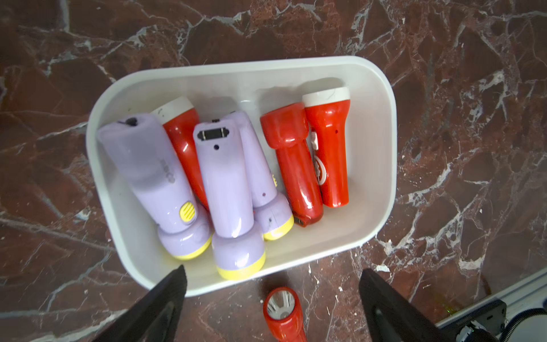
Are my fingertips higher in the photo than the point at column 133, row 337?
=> yes
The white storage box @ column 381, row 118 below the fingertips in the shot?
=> no
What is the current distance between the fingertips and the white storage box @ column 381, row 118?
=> 17.0cm
